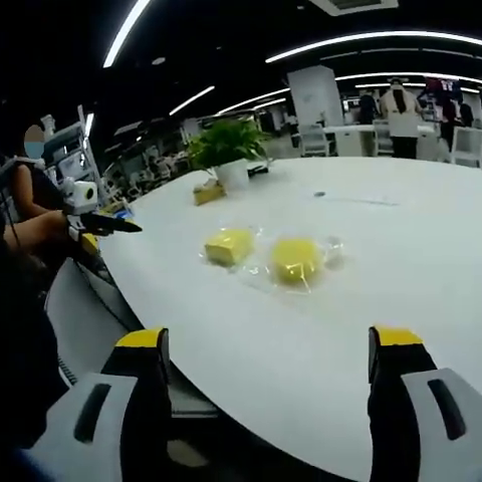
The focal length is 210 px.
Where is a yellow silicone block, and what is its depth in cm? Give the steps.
Location: (229, 246)
Edges: (205, 247), (252, 247)
Apparent size = 252 - 205 = 47 px
True size ~ 10.2 cm
Distance from the camera = focal length * true size / apparent size = 210 * 10.2 / 47 = 45.6 cm
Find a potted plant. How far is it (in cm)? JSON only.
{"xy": [224, 148], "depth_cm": 81.1}
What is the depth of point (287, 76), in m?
4.345
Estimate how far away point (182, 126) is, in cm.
485.6
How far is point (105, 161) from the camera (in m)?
4.179
